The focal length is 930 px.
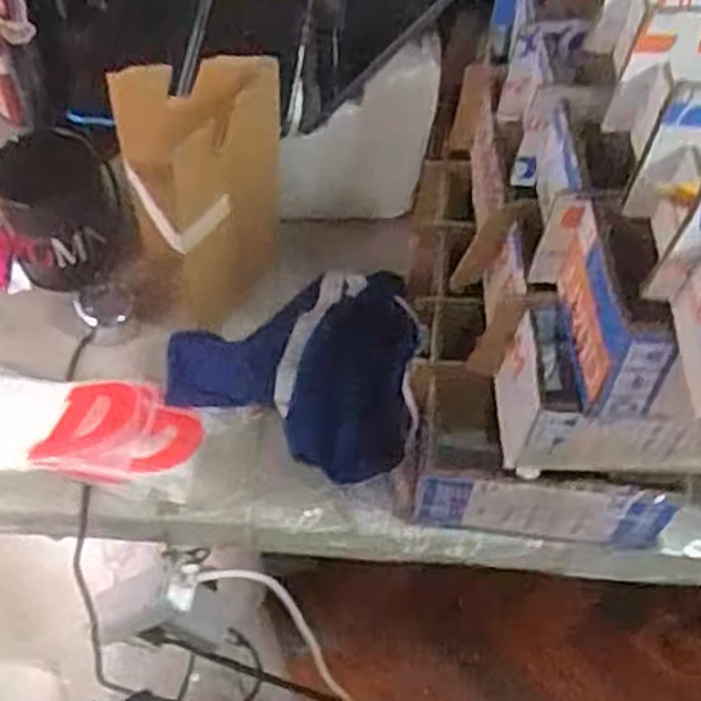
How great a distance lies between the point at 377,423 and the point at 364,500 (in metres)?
0.054

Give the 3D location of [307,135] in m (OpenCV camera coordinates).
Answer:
(-0.033, -0.162, 0.702)

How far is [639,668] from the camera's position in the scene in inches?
53.69

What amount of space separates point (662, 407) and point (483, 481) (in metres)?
0.122

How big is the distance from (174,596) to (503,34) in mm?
452

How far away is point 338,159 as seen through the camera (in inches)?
28.78

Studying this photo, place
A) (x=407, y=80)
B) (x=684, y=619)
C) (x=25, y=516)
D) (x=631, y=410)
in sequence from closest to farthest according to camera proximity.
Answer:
(x=631, y=410) < (x=25, y=516) < (x=407, y=80) < (x=684, y=619)

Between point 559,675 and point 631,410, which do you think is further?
point 559,675

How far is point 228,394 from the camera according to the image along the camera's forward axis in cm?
66.5

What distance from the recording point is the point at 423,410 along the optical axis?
0.620m

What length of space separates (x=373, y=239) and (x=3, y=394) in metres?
0.333

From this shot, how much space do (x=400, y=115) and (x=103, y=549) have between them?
1.498 ft

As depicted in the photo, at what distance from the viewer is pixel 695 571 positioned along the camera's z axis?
0.639 m

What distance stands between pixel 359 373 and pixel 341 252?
195 mm

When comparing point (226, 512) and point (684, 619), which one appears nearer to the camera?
point (226, 512)

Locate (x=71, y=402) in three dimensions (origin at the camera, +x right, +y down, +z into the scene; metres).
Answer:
(-0.203, 0.038, 0.663)

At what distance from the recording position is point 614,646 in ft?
4.496

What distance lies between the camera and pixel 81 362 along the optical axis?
0.689 metres

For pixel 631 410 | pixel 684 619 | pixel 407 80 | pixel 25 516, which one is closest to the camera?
pixel 631 410

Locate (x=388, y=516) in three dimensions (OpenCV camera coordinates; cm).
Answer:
(2.5, 11.2, 62.5)

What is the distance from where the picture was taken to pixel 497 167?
0.638 m

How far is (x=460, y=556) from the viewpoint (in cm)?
63.3

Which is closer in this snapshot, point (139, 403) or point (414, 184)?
point (139, 403)
